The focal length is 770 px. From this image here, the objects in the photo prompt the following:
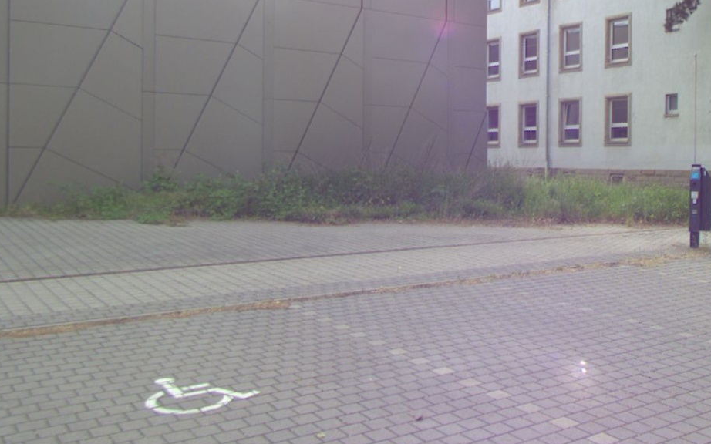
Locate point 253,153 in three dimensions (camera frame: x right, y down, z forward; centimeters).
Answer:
(-235, -158, 1861)

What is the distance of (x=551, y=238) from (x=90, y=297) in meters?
7.61

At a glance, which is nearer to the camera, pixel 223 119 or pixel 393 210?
pixel 393 210

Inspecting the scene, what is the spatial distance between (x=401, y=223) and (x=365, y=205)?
150 cm

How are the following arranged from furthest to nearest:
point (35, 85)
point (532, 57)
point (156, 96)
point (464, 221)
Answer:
point (532, 57) → point (156, 96) → point (35, 85) → point (464, 221)

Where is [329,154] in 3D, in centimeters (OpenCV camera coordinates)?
(-59, -164, 1957)

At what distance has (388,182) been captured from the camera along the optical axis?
1661cm

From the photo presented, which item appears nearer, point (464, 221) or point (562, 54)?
point (464, 221)

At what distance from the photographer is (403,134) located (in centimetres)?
2062

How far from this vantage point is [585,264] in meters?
10.4

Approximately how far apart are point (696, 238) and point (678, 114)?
1930 cm

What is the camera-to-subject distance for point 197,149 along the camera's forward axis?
1796 centimetres

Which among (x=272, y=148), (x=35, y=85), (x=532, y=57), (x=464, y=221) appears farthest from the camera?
(x=532, y=57)

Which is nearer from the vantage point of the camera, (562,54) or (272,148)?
(272,148)

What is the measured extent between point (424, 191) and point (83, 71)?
295 inches

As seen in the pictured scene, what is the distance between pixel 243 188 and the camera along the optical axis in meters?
16.4

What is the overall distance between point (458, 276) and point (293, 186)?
7.47 meters

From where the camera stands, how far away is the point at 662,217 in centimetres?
1620

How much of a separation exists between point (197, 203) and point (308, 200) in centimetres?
218

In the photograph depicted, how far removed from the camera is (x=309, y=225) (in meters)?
14.3

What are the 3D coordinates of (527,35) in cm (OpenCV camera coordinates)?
(956, -992, 4102)

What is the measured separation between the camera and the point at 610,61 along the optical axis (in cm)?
3250

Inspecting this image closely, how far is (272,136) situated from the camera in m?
18.8
